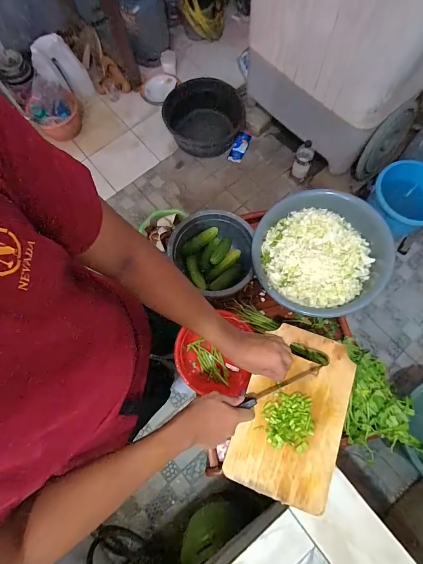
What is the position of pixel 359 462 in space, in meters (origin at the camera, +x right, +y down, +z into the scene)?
(0.611, 0.743, 1.237)

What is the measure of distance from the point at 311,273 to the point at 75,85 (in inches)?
71.86

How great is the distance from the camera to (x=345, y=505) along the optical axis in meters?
0.614

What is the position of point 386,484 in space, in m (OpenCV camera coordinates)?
(0.676, 0.783, 1.158)

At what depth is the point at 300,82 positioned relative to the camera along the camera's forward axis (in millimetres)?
1225

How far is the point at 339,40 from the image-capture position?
108.2 cm

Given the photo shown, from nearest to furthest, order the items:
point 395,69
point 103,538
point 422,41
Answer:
1. point 422,41
2. point 395,69
3. point 103,538

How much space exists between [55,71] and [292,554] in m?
2.266

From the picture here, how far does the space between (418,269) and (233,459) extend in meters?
1.380

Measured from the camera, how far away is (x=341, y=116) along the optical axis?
1242mm

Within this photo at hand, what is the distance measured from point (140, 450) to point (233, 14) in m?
2.289

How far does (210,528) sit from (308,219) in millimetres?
1099

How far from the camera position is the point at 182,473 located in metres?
1.219

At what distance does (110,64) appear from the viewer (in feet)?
5.755

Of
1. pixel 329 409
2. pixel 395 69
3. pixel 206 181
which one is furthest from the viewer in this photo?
pixel 206 181

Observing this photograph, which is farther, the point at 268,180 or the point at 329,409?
the point at 268,180

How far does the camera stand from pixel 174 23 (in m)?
1.872

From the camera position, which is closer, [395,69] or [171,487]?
[395,69]

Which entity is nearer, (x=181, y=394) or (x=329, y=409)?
(x=329, y=409)

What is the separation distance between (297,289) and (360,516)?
18.61 inches

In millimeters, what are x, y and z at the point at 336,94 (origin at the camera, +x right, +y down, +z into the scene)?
(500, -750, 1203)

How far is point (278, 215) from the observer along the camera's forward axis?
2.470ft

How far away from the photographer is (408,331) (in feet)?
4.496
